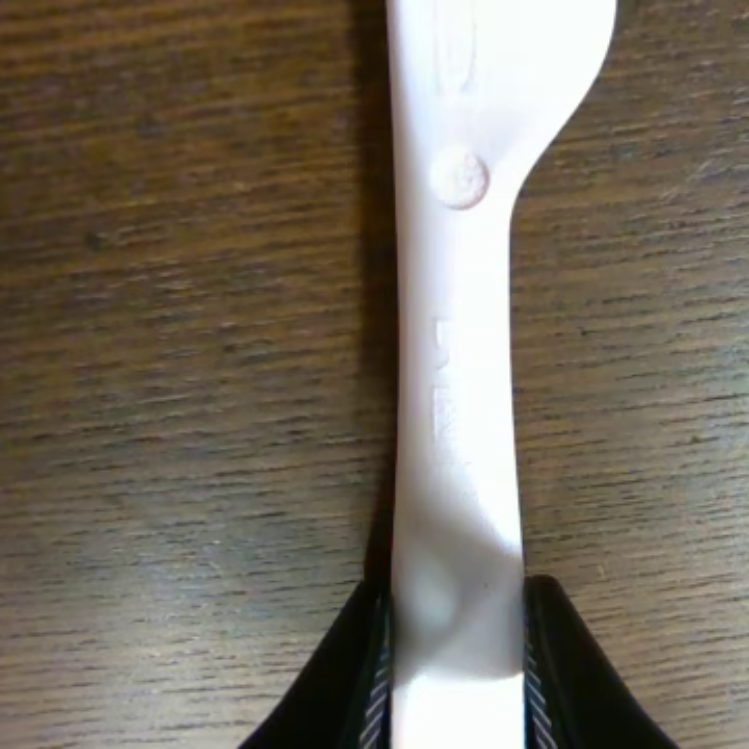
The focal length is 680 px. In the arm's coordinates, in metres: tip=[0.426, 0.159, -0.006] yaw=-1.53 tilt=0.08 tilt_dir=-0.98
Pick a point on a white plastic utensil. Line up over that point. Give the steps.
White plastic utensil: pixel (496, 59)
Where the gripper would land: (457, 615)
Offset right in the picture ≈ 0.004 m
Offset up in the picture ≈ 0.071 m
Picture right, in the arm's axes = (cos(yaw), sin(yaw)) = (cos(-1.53), sin(-1.53)) = (0.041, -0.999)
Picture up, in the arm's axes = (-sin(yaw), cos(yaw)) = (0.999, 0.041)
Move = offset right × picture right + offset up × picture up = 0.004 × (0.041, -0.999) + 0.071 × (0.999, 0.041) = (0.071, -0.001) m
Goal = tip + move = (0.426, 0.159) + (0.071, -0.001) = (0.497, 0.158) m
Length of the move = √(0.071² + (-0.001)²) = 0.071 m
Lined up before moving (within 0.02 m)? 0.071 ≥ 0.02, so no
